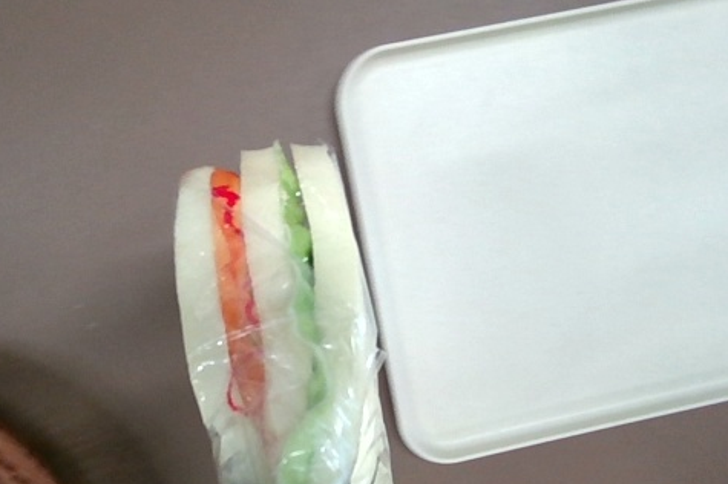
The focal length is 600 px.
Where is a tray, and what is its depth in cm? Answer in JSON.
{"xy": [592, 186], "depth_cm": 37.7}
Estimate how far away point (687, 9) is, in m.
0.36
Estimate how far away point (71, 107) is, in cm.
34.8
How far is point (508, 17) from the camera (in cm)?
35.8
